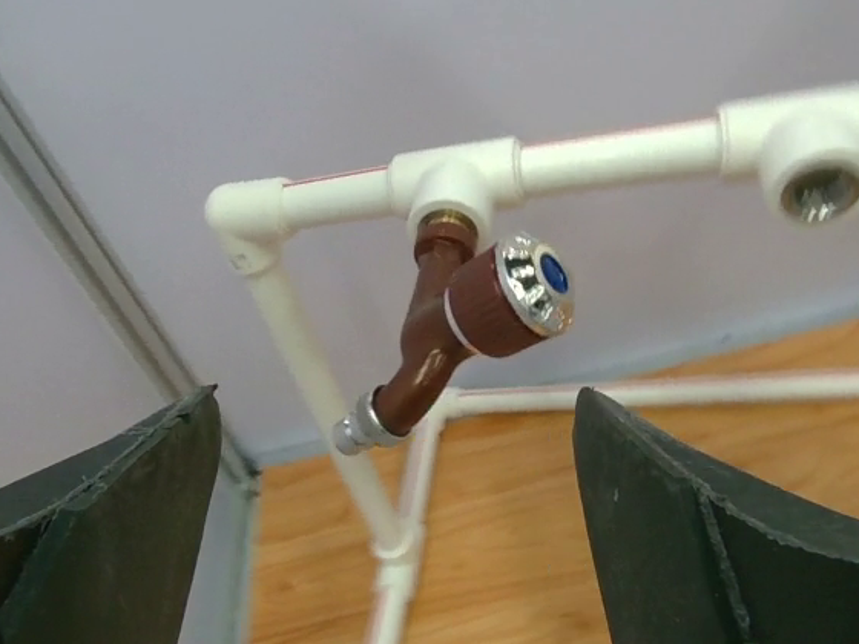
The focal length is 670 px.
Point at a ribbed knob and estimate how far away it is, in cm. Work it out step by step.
Location: (511, 304)
Endpoints: (449, 322), (566, 271)
Size in the image = √((566 − 449)² + (322 − 271)²) = 128 px
True size ≈ 4.1 cm
Depth = focal length × true size / size in the image = 670 × 4.1 / 128 = 21.5 cm
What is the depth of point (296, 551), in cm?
65.3
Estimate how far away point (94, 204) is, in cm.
56.3
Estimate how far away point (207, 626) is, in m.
0.604
